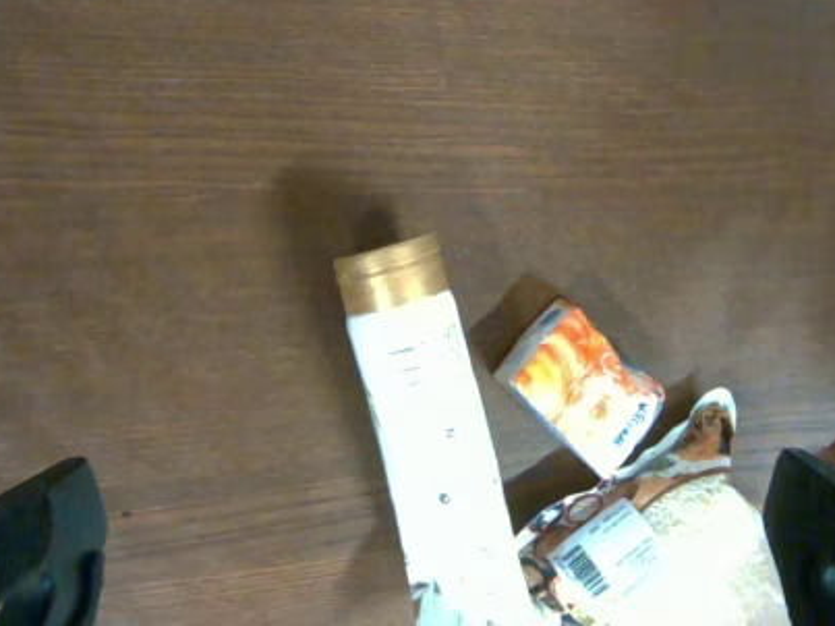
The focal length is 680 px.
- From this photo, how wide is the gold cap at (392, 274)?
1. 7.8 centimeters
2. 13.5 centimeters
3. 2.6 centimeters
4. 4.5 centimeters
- 3
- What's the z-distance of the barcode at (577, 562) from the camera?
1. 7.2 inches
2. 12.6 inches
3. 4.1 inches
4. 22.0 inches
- 2
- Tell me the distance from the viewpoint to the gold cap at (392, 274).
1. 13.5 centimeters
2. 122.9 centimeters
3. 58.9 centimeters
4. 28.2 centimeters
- 4
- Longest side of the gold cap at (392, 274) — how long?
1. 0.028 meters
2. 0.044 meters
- 2
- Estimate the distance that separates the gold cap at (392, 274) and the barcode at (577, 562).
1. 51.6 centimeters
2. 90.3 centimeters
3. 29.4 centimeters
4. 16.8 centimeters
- 4
